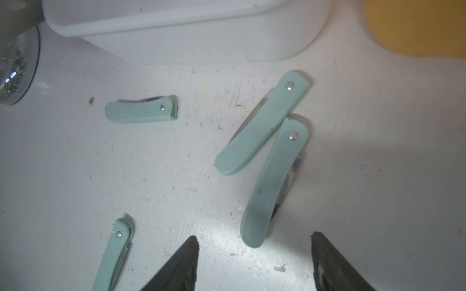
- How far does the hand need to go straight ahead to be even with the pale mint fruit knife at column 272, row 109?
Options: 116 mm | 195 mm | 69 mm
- 69 mm
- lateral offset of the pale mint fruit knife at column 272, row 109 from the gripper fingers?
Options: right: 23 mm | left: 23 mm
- right: 23 mm
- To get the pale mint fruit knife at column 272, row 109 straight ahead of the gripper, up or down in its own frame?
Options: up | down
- up
